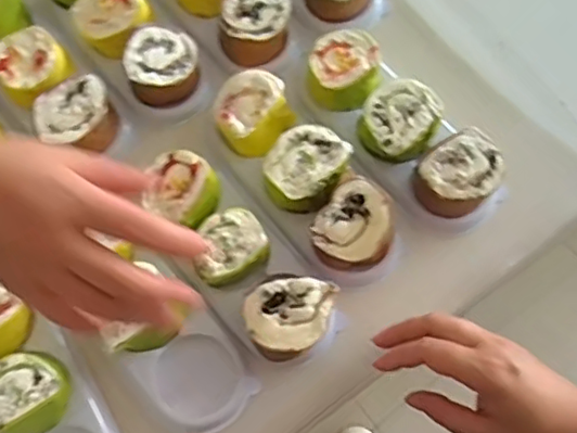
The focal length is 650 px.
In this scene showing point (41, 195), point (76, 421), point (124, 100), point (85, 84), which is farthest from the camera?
point (124, 100)

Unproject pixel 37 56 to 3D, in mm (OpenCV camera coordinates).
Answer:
(-211, -134, 533)

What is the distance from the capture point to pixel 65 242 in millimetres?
326

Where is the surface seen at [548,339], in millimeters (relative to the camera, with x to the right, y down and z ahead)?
(606, 287, 1548)

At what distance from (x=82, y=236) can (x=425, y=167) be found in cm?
28.6

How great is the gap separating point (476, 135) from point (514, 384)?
7.61 inches

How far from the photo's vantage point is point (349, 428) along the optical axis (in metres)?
1.39

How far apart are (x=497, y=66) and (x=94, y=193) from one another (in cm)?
42.8

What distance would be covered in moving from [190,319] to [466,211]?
24.1cm

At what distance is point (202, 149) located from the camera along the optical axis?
56.7 centimetres

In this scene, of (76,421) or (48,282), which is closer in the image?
(48,282)

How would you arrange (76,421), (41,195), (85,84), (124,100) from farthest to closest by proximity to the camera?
(124,100) → (85,84) → (76,421) → (41,195)

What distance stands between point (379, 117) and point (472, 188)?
9.3cm

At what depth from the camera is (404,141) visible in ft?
1.74

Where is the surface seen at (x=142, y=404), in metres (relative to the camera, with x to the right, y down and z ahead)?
(-0.112, 0.144, 0.489)

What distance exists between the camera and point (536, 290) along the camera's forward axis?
153.8 centimetres

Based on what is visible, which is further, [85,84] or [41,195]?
[85,84]

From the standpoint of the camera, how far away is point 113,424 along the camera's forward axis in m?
0.49

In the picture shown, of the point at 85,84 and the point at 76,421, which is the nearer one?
the point at 76,421

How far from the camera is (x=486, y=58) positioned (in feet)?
2.04

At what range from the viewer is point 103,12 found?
1.793 ft

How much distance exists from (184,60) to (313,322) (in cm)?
24.5

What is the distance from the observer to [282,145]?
0.52m
